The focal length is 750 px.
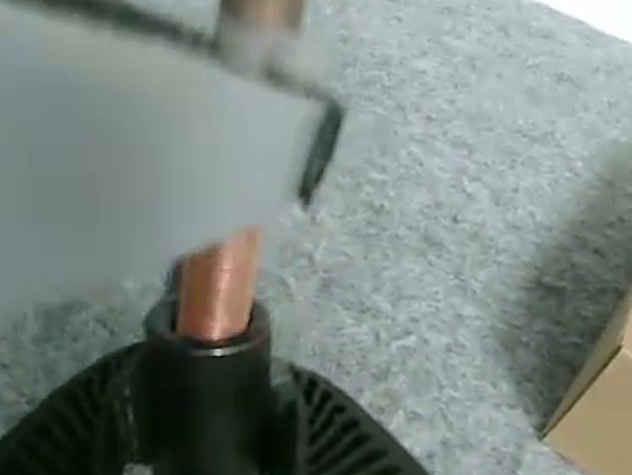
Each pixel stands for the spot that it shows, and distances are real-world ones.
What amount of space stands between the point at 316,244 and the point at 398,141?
0.078 metres

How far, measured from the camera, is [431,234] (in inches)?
11.44

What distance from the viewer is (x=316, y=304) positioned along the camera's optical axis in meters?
0.254

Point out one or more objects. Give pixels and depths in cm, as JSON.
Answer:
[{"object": "black sleeve", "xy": [205, 410], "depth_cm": 10.2}]

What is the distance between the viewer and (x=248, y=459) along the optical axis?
109 millimetres

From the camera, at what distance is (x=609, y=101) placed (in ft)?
1.268

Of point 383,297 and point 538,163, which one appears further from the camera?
point 538,163

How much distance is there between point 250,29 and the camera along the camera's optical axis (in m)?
0.086

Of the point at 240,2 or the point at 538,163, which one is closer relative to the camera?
the point at 240,2

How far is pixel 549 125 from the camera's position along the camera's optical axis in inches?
14.20

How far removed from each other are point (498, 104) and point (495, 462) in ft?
0.622

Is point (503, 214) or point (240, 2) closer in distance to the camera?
point (240, 2)

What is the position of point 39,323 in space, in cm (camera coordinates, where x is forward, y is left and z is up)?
(22.6, 8.5, -2.6)

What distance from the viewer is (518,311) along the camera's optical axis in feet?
0.894

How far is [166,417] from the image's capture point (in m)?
0.105

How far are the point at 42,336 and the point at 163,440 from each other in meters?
0.131

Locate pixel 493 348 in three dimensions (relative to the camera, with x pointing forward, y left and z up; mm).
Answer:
(258, -59, -37)
